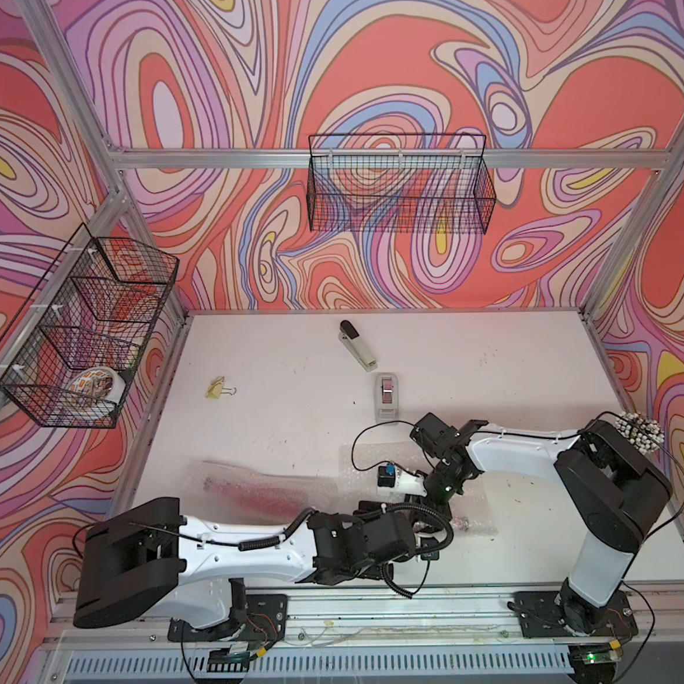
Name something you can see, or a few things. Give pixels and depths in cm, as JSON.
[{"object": "yellow binder clip", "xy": [216, 388], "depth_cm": 104.0}]
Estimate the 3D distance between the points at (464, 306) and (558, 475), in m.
0.805
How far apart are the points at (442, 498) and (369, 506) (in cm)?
13.3
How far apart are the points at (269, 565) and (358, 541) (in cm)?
15.3
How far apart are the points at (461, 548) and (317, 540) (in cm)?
38.6
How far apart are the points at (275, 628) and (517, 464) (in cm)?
50.4
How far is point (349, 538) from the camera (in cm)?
61.7
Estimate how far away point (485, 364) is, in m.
1.111
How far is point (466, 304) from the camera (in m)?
1.253
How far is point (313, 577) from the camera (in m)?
0.553
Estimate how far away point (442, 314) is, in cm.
125.9
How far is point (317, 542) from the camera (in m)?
0.559
